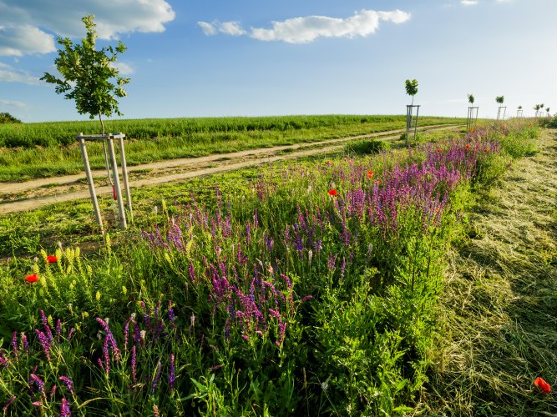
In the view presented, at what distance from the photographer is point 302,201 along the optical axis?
4553 millimetres

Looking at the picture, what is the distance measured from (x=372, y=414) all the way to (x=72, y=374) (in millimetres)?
1844

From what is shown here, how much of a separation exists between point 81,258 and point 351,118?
137 ft

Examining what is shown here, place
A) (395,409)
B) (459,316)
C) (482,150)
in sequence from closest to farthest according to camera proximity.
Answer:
(395,409), (459,316), (482,150)

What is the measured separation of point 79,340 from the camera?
8.27ft

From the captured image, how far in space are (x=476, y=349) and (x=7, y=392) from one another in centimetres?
336

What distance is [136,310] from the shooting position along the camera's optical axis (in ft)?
8.64

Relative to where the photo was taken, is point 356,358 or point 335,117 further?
point 335,117

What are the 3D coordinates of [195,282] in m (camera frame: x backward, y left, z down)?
(-2.72, 0.72, 0.64)

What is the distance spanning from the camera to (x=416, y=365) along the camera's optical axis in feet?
7.24

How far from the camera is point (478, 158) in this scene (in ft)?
24.1

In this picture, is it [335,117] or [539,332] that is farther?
[335,117]

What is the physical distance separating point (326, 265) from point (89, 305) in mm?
2096

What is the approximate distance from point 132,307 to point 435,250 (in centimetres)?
297

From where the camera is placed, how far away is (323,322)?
224 centimetres

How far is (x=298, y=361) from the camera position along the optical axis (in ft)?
7.05

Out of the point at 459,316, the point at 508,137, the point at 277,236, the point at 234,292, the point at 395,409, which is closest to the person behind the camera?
the point at 395,409

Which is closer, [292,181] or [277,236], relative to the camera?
[277,236]

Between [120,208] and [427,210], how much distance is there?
465 centimetres

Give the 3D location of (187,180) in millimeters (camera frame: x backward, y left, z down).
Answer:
(-8758, 2537, -783)

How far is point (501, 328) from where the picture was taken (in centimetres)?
282

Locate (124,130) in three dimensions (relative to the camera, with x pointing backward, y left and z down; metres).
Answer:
(-20.31, 9.93, -5.03)

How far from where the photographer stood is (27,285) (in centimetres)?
319
